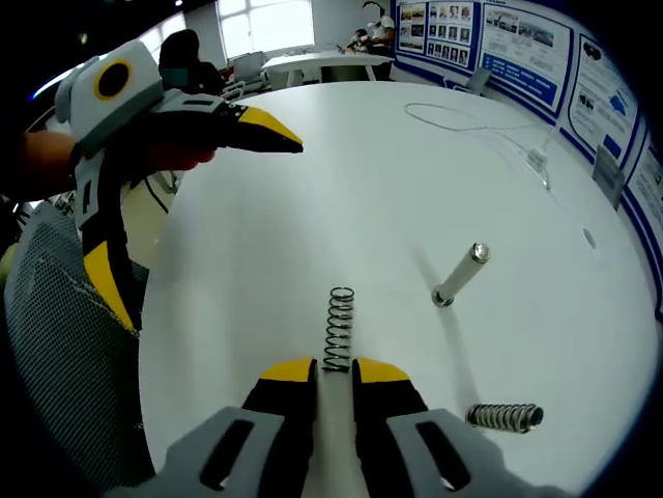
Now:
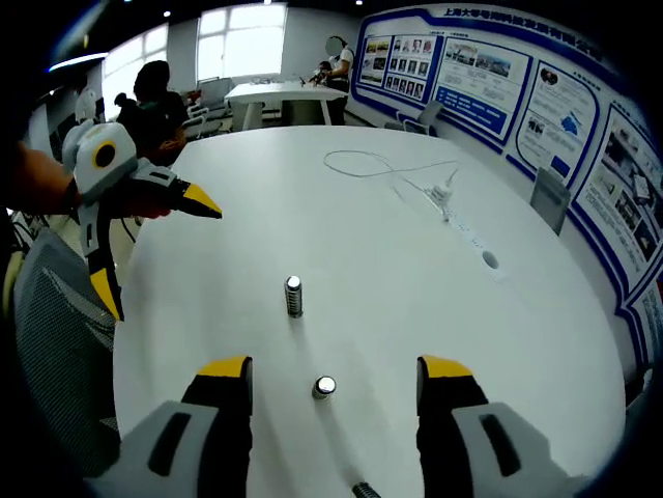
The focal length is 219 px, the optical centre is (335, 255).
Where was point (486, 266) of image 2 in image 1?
[588, 244]
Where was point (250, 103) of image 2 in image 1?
[289, 71]
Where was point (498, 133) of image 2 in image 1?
[550, 104]
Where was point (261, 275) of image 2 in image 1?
[369, 245]
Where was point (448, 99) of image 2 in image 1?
[495, 66]
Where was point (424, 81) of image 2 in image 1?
[467, 47]
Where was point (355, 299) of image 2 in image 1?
[501, 281]
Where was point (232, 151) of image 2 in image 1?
[286, 103]
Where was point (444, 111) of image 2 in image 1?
[493, 79]
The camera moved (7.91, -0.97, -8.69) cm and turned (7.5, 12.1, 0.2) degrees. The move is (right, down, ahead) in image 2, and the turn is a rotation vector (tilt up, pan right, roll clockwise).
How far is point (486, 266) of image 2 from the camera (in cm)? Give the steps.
Same point in image 1: (588, 244)
Lens distortion: too large to triangulate
Depth by eye ≈ 31.5 cm
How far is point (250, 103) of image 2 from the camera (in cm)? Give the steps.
Same point in image 1: (289, 71)
Lens distortion: too large to triangulate
Depth by eye ≈ 146.8 cm
